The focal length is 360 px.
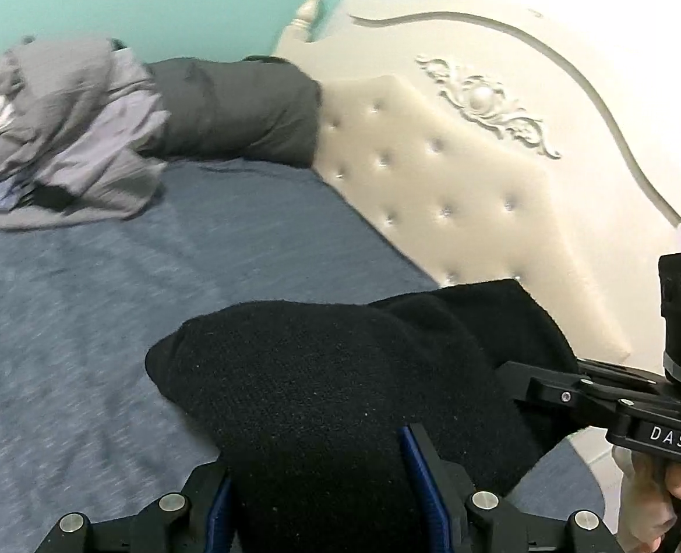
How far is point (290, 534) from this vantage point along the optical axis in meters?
0.074

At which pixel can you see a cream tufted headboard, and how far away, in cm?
(442, 172), 70.7 cm

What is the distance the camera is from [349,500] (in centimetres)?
8.1

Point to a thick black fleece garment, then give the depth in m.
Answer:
[325,382], 0.104 m

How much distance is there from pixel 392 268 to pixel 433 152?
26.6 centimetres

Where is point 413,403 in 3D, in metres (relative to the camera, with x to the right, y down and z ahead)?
(0.026, 0.044, 0.120)

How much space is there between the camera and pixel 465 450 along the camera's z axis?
0.120 meters

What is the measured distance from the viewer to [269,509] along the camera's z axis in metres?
0.076

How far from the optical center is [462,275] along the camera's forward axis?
27.57 inches

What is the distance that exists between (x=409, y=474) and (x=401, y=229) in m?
0.730

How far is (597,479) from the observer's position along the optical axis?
477mm

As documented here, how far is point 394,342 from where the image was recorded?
0.436 feet

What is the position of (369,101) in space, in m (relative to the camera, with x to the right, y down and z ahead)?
(0.071, -0.433, 0.808)

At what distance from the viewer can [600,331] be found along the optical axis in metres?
0.510

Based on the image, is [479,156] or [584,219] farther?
[479,156]

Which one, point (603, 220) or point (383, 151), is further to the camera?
point (383, 151)

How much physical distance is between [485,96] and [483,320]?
0.635 metres

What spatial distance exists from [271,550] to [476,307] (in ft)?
0.518
